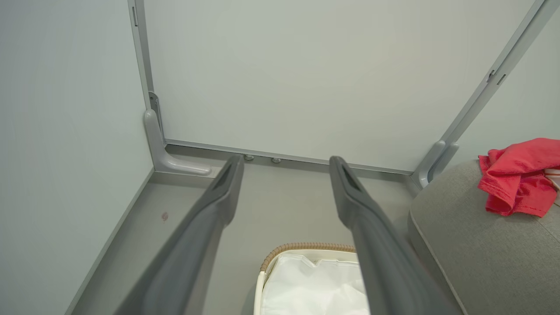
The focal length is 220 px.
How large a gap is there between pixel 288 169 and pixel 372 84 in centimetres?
41.0

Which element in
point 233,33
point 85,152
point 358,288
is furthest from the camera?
point 233,33

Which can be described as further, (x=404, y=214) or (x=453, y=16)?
(x=404, y=214)

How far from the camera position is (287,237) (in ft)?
1.95

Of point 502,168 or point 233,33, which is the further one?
point 233,33

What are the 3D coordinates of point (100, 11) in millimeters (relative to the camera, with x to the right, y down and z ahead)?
(-274, -210, 305)

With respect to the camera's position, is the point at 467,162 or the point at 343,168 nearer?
the point at 343,168

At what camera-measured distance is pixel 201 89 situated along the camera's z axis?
600 millimetres

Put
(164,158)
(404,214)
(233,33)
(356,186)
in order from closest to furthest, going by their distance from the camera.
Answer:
(356,186) → (233,33) → (164,158) → (404,214)

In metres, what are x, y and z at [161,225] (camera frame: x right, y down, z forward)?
(-0.313, 0.198, 0.549)

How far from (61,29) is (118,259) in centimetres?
46.7

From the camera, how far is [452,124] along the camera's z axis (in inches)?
28.49

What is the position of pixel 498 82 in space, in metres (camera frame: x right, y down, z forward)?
(0.685, -0.210, 0.639)

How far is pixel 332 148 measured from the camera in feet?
2.48

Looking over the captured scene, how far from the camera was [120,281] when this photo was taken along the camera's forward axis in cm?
43.1

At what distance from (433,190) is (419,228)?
10.8cm

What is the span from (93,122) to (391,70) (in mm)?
696

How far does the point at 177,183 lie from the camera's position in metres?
0.66

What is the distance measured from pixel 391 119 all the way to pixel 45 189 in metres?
0.81

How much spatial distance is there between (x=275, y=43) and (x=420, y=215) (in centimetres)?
59.4

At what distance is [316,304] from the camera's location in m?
0.43

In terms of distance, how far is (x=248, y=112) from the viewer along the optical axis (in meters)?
0.65

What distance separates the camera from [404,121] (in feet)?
2.31
